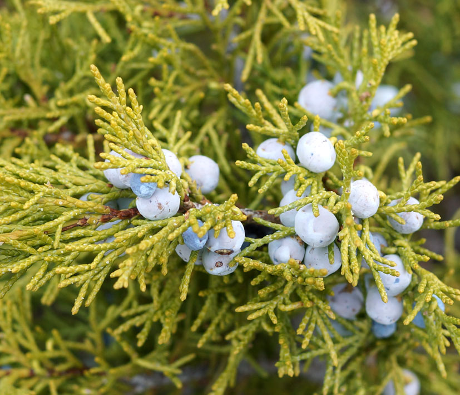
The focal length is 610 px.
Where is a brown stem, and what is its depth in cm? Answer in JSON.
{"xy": [106, 217], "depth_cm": 8.7}
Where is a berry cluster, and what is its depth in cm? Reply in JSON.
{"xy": [171, 204], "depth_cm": 8.3}
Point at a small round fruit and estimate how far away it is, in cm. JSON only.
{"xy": [159, 204], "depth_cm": 8.2}
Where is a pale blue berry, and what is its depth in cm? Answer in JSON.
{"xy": [420, 317], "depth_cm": 9.7}
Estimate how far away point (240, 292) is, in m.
0.10
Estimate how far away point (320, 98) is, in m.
0.11
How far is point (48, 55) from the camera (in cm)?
12.4
